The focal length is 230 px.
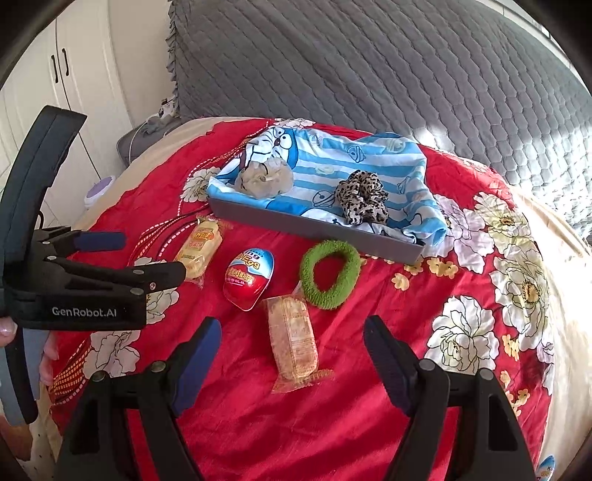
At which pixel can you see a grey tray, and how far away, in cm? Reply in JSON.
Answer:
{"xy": [315, 228], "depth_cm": 26.9}

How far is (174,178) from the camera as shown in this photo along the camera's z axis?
14.94 inches

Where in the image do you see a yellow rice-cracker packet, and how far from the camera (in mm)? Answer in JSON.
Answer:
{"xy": [199, 249], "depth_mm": 262}

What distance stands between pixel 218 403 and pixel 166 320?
112 mm

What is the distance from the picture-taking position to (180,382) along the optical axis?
2.52 inches

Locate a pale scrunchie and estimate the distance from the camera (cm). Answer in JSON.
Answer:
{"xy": [265, 180], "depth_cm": 27.6}

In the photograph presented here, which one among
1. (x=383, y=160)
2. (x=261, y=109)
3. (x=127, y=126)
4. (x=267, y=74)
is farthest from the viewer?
(x=127, y=126)

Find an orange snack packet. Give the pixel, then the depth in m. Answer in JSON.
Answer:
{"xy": [294, 340], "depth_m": 0.189}

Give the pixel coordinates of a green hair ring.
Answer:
(330,274)

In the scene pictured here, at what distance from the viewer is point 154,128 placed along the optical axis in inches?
28.99

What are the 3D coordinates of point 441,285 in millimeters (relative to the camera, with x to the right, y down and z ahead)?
(169, 31, 222)

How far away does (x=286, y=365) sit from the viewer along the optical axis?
17.8 centimetres

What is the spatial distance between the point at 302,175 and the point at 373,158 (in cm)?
13.1

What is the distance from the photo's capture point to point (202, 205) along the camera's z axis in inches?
13.58

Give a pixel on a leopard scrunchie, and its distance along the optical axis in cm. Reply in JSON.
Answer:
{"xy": [363, 200], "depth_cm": 26.2}

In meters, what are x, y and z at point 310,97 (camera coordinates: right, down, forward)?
(0.045, -0.453, 0.525)

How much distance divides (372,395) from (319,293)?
11.2 centimetres

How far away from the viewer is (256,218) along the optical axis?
29.3 cm

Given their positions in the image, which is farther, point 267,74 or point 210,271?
point 267,74

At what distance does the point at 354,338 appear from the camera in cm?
20.6

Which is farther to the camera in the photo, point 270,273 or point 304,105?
point 304,105

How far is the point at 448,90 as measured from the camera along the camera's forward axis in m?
0.366

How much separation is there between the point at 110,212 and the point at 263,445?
1.498 ft
